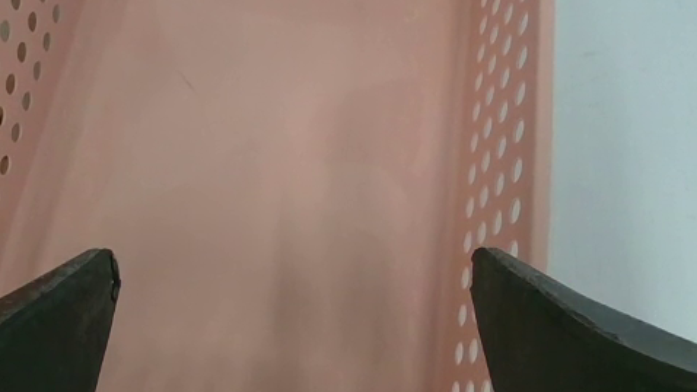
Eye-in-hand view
The approach depth from the fingertips to the pink basket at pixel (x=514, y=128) is about 79 millimetres.
With the gripper as reference, the pink basket sits to the right.
